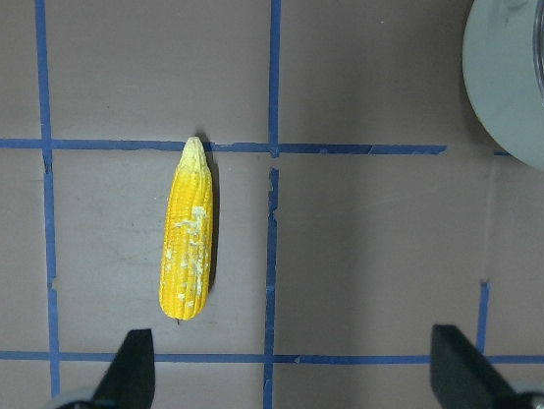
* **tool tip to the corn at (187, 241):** 0.295 metres
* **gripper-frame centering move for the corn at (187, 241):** 0.079 metres left and 0.040 metres down
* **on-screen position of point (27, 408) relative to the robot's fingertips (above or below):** below
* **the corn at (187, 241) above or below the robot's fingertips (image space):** above
